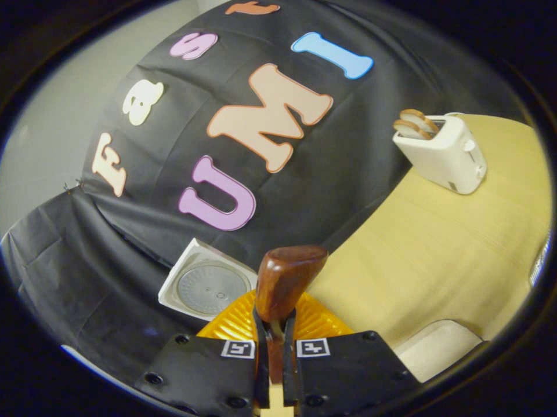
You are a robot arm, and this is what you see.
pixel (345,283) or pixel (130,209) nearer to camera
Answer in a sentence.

Pixel (345,283) and pixel (130,209) differ in depth, and the closer of them is pixel (345,283).

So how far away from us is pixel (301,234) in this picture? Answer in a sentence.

From where the picture was taken, pixel (301,234) is about 715 mm away.

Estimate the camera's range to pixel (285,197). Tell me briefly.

The image puts pixel (285,197) at a depth of 655 mm.

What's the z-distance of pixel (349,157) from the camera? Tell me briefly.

The z-distance from the camera to pixel (349,157) is 584 mm.

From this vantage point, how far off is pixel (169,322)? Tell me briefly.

The depth of pixel (169,322) is 656 mm.

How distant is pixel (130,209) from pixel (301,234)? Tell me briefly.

Straight-line distance, pixel (301,234) to pixel (130,209): 768 mm.

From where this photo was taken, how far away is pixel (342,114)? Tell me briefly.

The camera sees pixel (342,114) at a depth of 521 mm.

